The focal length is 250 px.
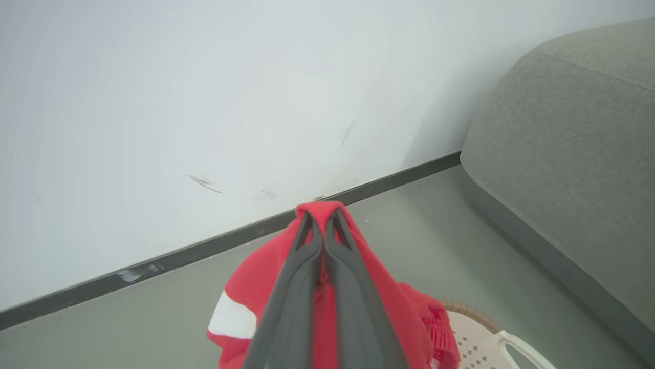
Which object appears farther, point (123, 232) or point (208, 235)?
point (208, 235)

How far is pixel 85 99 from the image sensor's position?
10.72 inches

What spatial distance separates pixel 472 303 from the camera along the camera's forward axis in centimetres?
42.7

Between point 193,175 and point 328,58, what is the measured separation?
0.273 metres

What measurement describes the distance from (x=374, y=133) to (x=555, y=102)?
272 millimetres

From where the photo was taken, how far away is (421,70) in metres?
0.433

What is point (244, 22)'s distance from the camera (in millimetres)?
288

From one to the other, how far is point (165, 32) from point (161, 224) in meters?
0.305

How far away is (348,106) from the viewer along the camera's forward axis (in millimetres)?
424

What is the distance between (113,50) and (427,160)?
1.995 feet

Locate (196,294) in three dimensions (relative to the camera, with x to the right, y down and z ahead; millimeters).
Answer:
(-249, 188, 461)

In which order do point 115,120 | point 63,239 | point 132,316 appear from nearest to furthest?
point 115,120 → point 63,239 → point 132,316

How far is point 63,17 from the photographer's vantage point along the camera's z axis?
221mm

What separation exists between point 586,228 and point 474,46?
0.348 metres

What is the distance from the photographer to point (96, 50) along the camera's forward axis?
25.0 centimetres

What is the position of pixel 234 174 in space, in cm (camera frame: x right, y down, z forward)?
(-16.0, -3.5, 42.3)

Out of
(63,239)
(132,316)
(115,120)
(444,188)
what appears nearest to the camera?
(115,120)

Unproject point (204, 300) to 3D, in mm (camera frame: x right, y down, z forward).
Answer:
(-229, 195, 452)

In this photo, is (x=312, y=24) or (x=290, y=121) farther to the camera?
(x=290, y=121)

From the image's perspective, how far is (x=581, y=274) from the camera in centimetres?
34.6

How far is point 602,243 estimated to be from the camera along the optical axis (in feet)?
0.984

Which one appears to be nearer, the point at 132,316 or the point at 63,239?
the point at 63,239

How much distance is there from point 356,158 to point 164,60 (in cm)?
35.2
